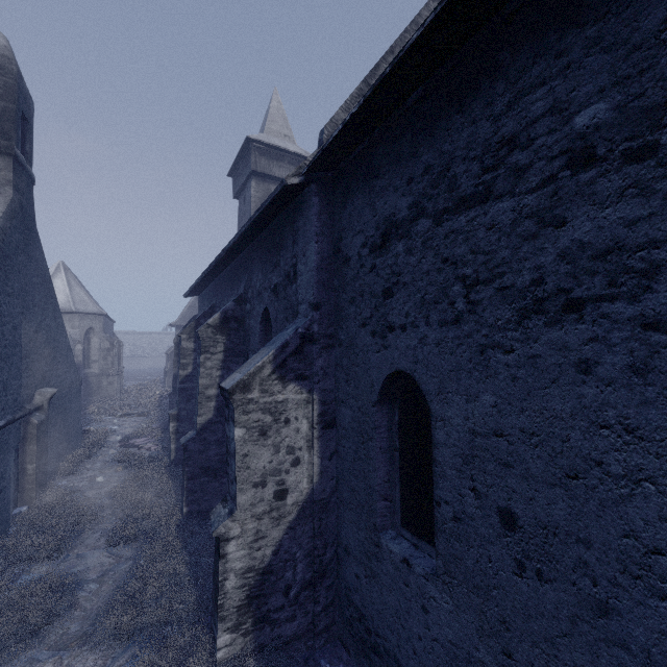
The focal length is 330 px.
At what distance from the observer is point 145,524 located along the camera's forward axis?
26.7ft

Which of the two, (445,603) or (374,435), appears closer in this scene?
(445,603)

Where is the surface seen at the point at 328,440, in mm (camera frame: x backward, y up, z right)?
(-5215, -1670, -73)

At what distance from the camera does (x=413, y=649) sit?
3709 millimetres

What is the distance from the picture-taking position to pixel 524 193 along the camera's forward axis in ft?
8.70

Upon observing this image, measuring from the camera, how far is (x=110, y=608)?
5.80m

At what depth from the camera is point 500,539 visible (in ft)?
9.21

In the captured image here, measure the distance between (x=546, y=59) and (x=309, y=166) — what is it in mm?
3224

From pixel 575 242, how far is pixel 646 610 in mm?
2319

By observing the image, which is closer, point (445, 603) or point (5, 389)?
point (445, 603)

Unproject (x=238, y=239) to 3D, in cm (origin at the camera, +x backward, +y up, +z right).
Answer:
(-779, 220, -223)

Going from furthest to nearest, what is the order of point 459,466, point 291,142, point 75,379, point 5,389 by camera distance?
point 291,142, point 75,379, point 5,389, point 459,466

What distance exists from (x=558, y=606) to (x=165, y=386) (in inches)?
1546

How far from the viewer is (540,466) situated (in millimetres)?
2529

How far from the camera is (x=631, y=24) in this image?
207cm

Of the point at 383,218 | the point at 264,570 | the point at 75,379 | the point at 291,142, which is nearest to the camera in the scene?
the point at 383,218

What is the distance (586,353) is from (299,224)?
4595 mm

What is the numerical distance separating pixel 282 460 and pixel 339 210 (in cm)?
390

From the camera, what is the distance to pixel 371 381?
4.44 m

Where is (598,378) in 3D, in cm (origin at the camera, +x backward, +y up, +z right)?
(-221, -30, 176)

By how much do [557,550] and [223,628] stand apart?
4341 millimetres

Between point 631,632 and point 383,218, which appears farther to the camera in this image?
point 383,218

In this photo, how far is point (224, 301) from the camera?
11.2 meters
